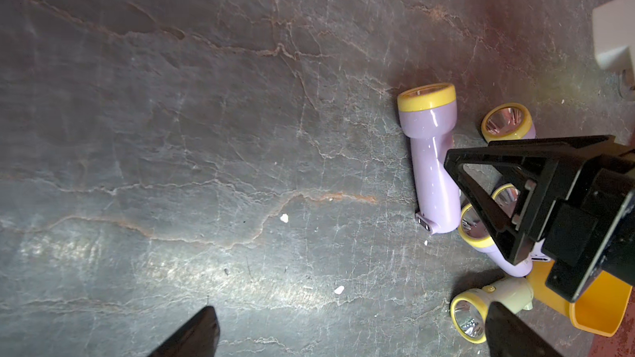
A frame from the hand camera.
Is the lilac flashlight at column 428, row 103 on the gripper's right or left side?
right
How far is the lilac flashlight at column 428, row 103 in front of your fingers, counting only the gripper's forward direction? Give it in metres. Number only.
0.133
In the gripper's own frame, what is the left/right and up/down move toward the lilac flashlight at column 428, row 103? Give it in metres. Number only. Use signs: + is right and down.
[0.056, -0.037]
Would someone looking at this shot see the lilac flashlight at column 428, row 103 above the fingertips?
yes
